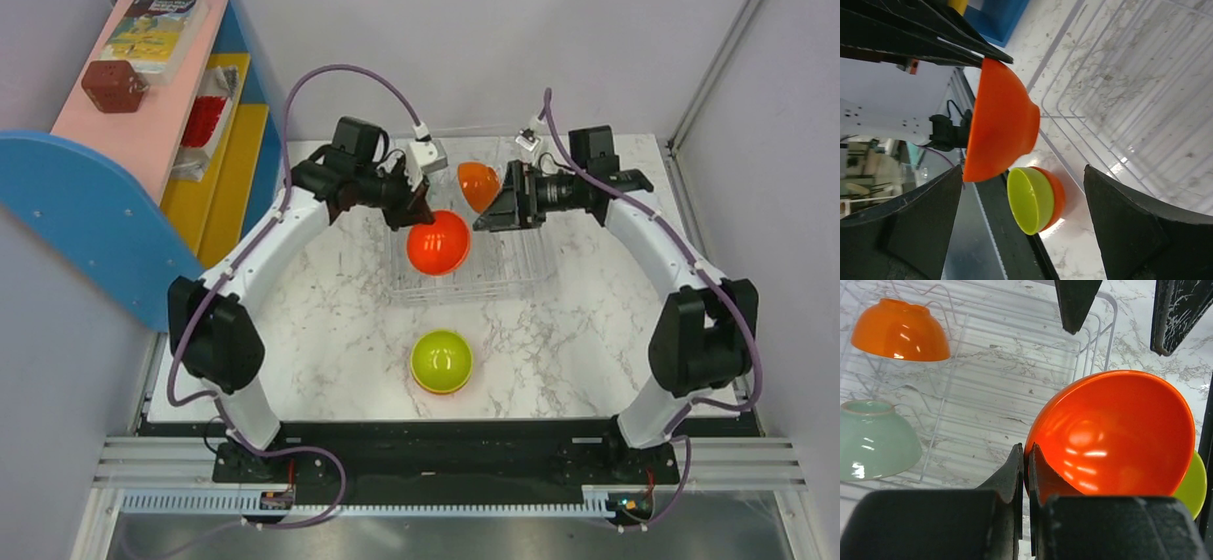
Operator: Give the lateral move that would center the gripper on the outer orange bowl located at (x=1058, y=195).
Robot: Right by 2.2 inches.
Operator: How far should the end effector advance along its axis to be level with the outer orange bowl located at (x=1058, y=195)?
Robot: 3.5 inches.
